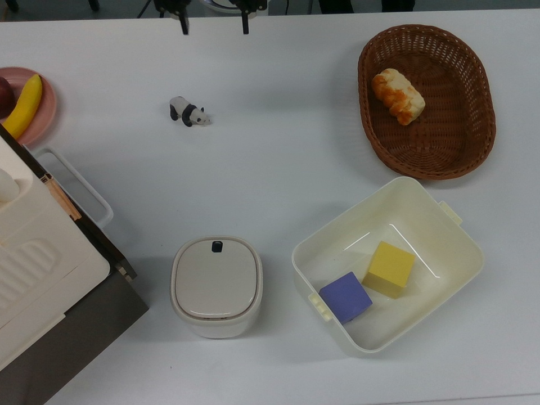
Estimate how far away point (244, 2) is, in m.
0.635
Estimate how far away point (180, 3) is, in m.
0.625
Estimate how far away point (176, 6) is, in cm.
63.5
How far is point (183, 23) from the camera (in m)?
0.665
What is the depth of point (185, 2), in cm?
62.4
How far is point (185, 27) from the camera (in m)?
0.675
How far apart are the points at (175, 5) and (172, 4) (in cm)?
0.8
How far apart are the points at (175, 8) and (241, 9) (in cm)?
8.4
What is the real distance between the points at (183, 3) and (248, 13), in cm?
8.3
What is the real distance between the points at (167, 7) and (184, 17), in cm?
3.2
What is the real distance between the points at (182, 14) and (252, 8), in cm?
9.2
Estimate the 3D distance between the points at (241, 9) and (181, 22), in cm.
8.3
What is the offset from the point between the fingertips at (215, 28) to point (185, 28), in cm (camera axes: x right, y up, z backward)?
-3.8, -0.4, 1.4
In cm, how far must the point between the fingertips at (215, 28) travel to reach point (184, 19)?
4.3
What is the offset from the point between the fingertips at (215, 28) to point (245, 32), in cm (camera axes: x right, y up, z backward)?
4.2, -0.8, 0.9
